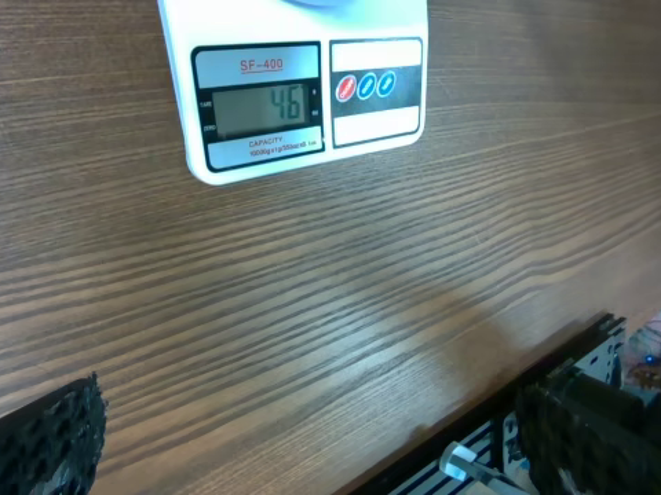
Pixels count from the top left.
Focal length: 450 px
Tell me if the display would slide into a 8 millimeters opening without touching the sides. (yes/no) no
